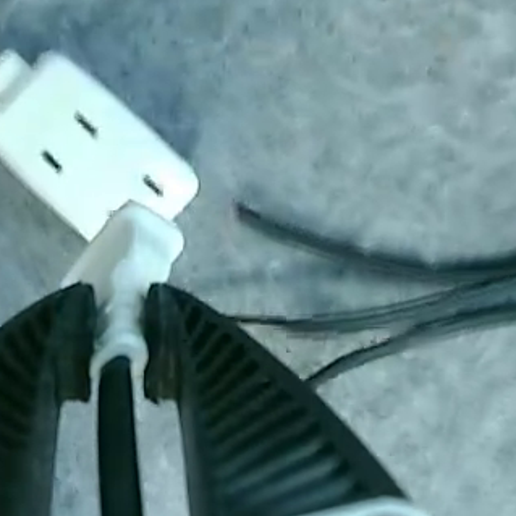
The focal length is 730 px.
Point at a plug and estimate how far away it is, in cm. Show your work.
Location: (62, 131)
Edge pixels: (36, 192), (119, 100)
Apparent size = sqrt((119 - 36)**2 + (192 - 100)**2) = 124 px
True size ~ 3.1 cm
Distance from the camera = focal length * true size / apparent size = 730 * 3.1 / 124 = 18.2 cm
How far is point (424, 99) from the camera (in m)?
0.20
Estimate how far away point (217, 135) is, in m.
0.20
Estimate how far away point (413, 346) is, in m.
0.22
